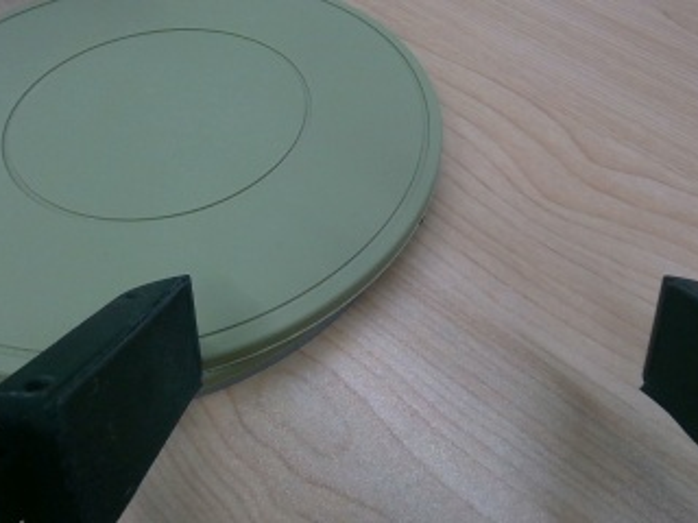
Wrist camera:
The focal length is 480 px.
Looking at this photo, what's the depth of the point at (267, 469)?
Options: 46 mm | 31 mm | 101 mm | 68 mm
101 mm
What is the distance between the camera and the point at (413, 469)?
Options: 50 mm | 25 mm | 100 mm | 13 mm
100 mm
What's the depth to the point at (317, 360)?
Options: 114 mm | 166 mm
114 mm
Relative to the point at (129, 223), how far back does the point at (535, 290) sit?
Options: 41 mm | 22 mm
22 mm
what is distance of the point at (9, 327) to the camera
Options: 90 mm | 55 mm
90 mm
Calculate the distance from the point at (267, 469) to the point at (535, 290).
Options: 79 mm | 50 mm
79 mm
Give me the range from the camera to the point at (221, 428).
Options: 24 mm | 64 mm | 39 mm | 106 mm
106 mm
